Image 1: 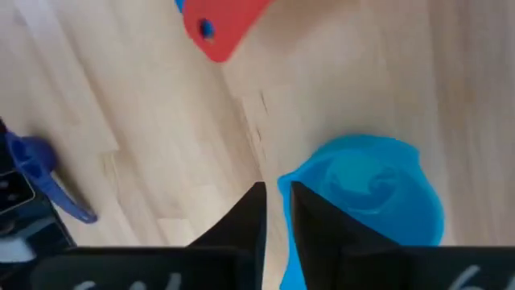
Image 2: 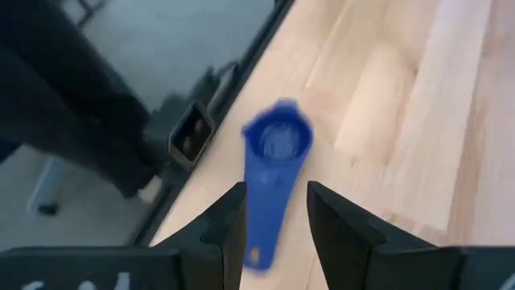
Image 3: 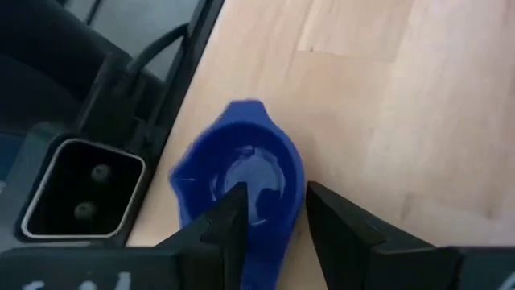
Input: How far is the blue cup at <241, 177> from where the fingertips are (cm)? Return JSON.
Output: {"value_cm": 1.7}
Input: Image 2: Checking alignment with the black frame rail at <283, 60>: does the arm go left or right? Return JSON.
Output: {"value": "right"}
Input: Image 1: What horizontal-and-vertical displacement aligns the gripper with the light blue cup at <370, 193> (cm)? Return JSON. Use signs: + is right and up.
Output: {"right_cm": 5.1, "up_cm": -1.6}
